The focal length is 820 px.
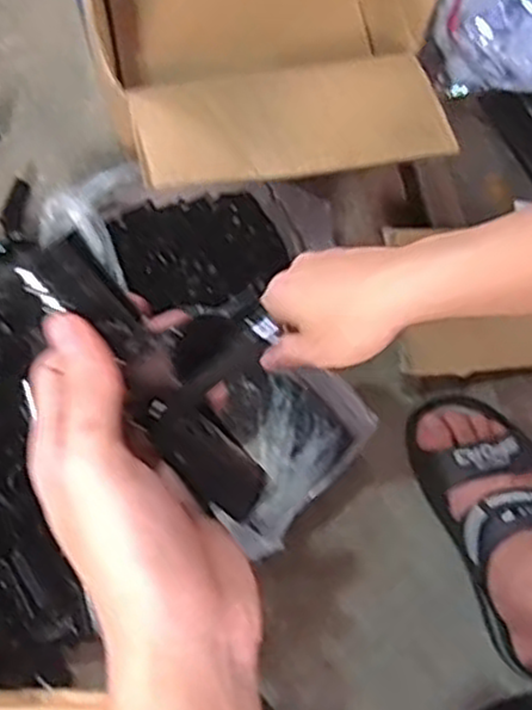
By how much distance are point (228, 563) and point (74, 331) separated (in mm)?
105

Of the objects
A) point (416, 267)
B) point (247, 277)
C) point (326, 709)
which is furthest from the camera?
point (247, 277)

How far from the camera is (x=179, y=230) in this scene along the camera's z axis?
80.3 cm

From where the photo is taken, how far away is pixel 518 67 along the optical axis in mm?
799

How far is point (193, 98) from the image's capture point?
0.709m

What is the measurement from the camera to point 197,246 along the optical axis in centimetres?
81.3

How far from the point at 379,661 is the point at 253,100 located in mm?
508

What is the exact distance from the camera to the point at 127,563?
0.895 feet

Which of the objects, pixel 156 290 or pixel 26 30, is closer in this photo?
pixel 156 290

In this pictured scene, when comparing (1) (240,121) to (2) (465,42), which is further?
(2) (465,42)

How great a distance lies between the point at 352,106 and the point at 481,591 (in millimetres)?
444

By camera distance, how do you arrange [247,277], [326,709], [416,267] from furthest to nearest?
[247,277], [326,709], [416,267]

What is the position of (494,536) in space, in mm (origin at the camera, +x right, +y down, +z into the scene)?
(190, 151, 716)

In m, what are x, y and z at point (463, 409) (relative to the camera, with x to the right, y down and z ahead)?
(0.184, 0.050, 0.793)

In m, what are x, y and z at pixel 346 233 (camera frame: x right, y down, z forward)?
(0.082, -0.126, 0.850)

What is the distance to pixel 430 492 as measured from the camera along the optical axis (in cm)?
77.3

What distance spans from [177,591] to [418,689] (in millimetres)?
544

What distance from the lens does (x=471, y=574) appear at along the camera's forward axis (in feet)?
2.510

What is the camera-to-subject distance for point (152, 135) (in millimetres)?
671

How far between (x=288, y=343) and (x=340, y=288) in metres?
0.060

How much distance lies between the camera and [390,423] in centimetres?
81.4

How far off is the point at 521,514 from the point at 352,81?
0.401m

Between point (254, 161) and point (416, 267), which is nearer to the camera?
point (416, 267)
